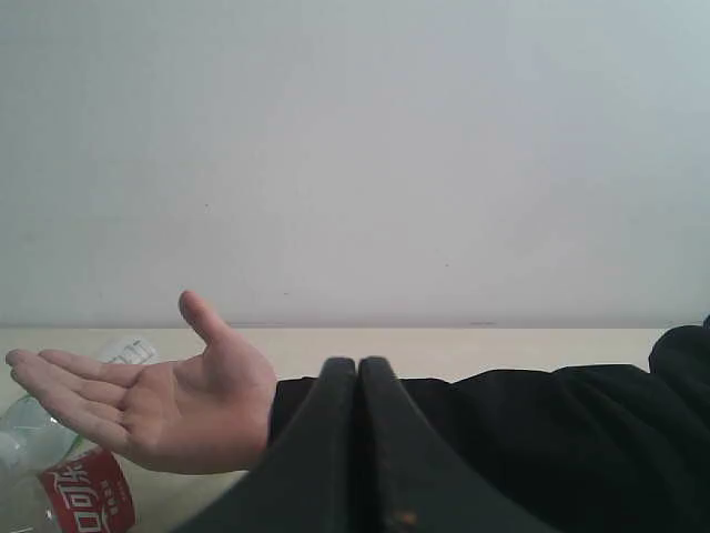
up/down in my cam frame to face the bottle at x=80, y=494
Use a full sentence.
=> To line up on the bottle at x=80, y=494, the camera view shows the gripper should go down.
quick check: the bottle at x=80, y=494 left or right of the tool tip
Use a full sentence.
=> Relative to my fingers, the bottle at x=80, y=494 is on my left.
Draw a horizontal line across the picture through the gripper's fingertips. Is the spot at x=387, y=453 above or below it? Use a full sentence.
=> The spot at x=387, y=453 appears below the gripper's fingertips in the picture.
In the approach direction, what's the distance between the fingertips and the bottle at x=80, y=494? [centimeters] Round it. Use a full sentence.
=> Only counting the approach direction, the bottle at x=80, y=494 is forward of the fingertip plane by 19 centimeters.
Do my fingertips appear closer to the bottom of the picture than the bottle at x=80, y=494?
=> No.
